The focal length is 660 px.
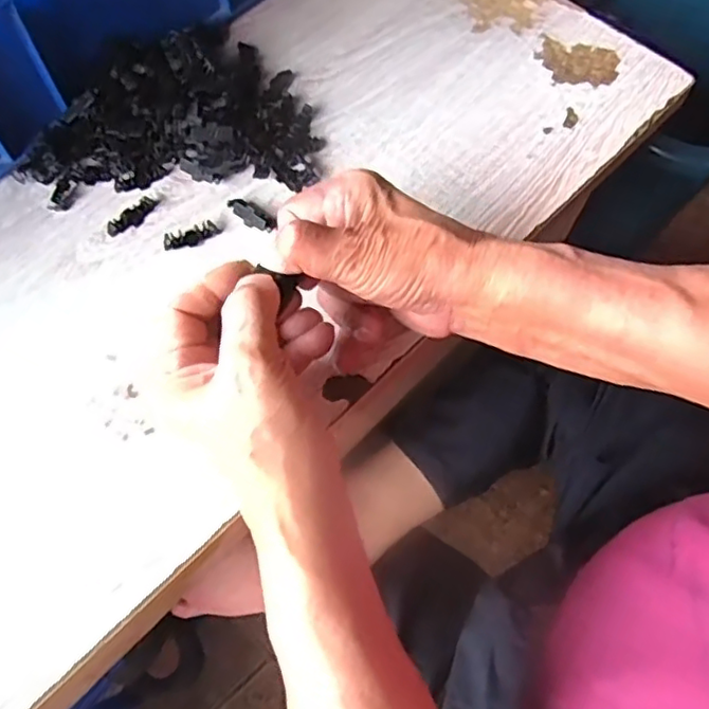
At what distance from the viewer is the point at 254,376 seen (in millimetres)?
282

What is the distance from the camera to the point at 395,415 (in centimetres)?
56.4

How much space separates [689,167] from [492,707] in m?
0.417

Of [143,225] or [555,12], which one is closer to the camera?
[143,225]

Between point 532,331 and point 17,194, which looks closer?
point 532,331

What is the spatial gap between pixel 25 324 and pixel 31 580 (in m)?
0.150

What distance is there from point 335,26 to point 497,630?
1.482 feet

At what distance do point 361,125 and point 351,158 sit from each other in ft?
0.095

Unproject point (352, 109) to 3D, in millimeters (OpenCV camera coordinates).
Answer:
(-1, -173, 466)

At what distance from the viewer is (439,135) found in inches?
18.04

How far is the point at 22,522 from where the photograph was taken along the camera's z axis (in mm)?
358

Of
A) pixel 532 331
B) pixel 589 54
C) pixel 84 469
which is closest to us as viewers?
pixel 532 331

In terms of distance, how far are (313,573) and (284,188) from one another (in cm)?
25.9

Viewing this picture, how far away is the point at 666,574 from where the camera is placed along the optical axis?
1.064 feet

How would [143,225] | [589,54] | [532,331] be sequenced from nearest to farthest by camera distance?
[532,331]
[143,225]
[589,54]

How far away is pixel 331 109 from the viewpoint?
1.527 ft

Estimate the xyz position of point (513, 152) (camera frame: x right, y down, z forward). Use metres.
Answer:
(0.109, -0.138, 0.450)

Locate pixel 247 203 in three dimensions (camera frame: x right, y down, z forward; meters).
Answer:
(-0.070, -0.098, 0.428)

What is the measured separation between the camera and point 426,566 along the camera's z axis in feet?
1.904

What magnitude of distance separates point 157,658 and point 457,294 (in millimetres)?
576

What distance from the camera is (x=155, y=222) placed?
0.431 metres

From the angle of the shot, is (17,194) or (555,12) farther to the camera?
(555,12)

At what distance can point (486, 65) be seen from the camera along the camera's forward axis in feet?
1.591
